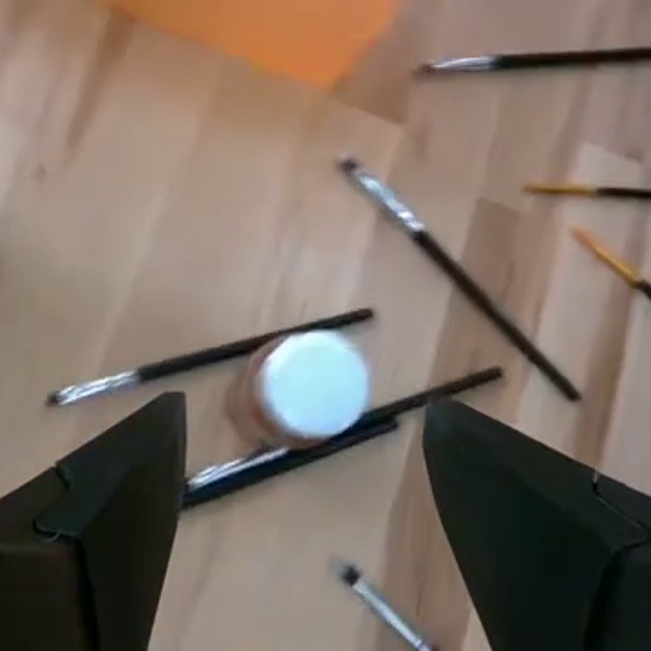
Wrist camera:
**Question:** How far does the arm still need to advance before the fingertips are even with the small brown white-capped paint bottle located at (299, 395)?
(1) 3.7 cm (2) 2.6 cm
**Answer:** 1

